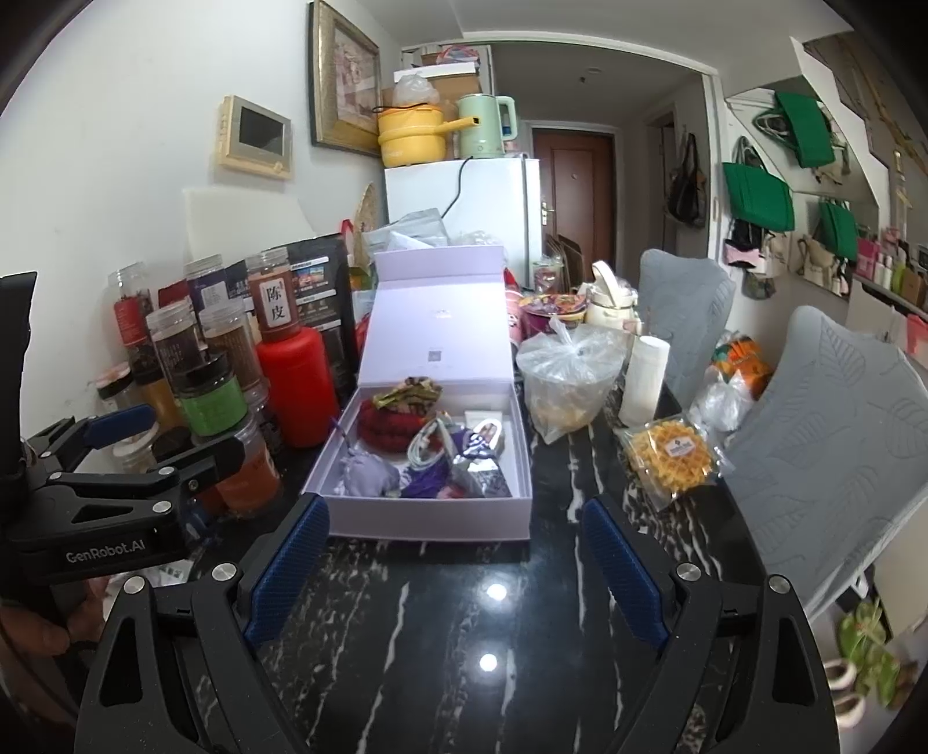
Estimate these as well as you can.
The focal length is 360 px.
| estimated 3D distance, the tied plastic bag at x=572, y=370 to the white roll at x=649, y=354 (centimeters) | 11 |
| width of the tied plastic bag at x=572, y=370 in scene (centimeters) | 14 |
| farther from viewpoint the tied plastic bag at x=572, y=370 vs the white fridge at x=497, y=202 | white fridge |
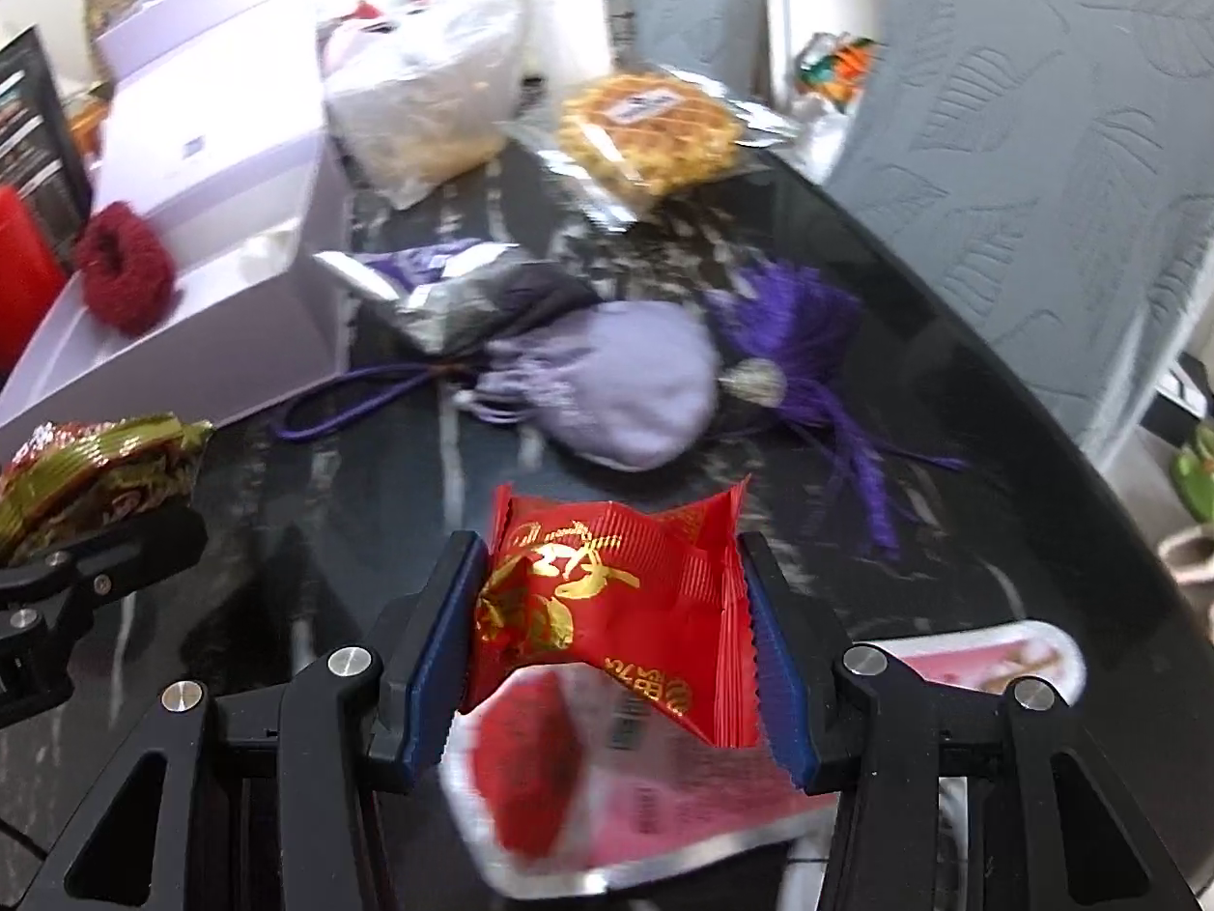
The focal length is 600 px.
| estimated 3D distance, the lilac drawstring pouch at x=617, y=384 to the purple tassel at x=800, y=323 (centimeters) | 8 |
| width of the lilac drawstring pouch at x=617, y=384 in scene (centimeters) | 7 |
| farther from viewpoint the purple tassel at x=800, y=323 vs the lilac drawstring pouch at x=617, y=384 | purple tassel |
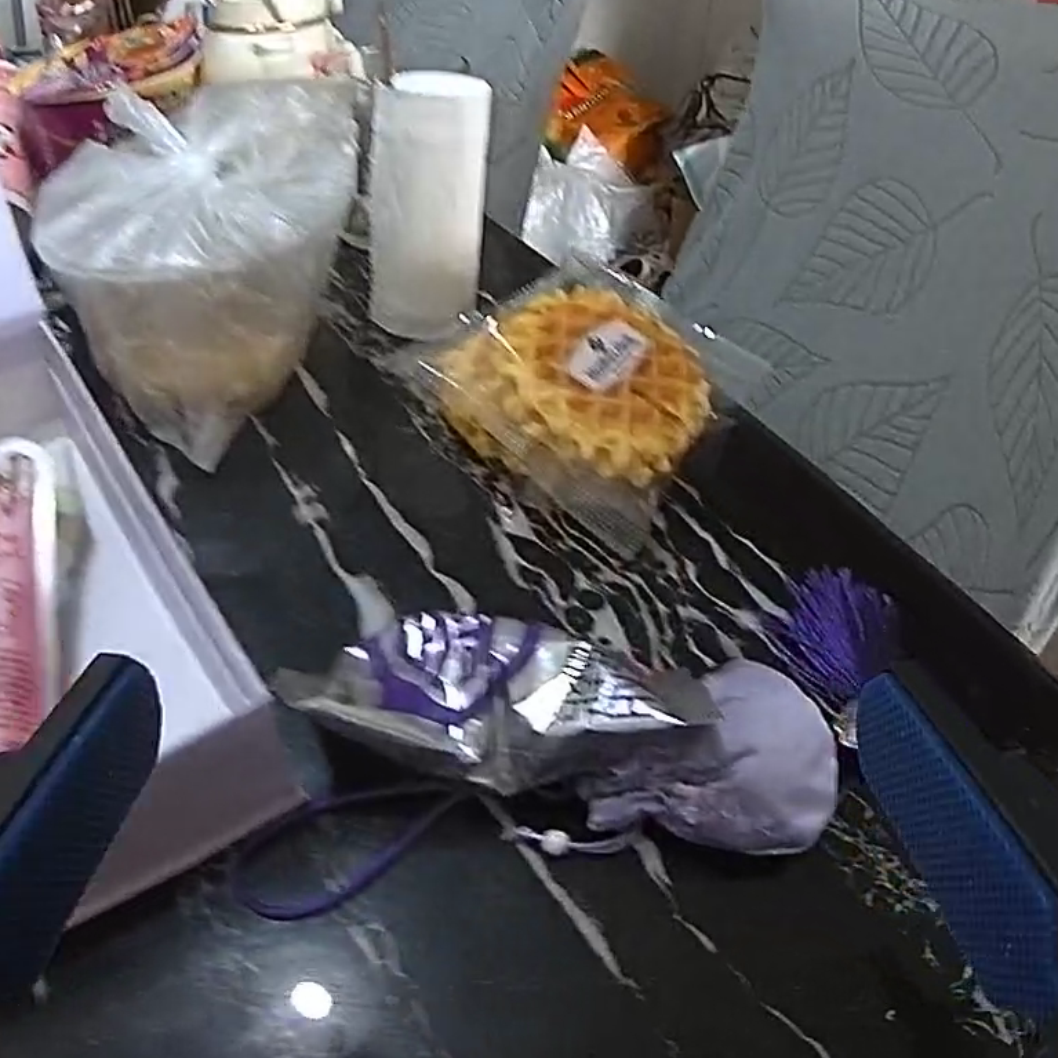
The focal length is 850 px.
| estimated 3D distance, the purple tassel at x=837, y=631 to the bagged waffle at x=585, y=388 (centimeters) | 13 |
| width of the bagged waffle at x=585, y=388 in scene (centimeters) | 10 |
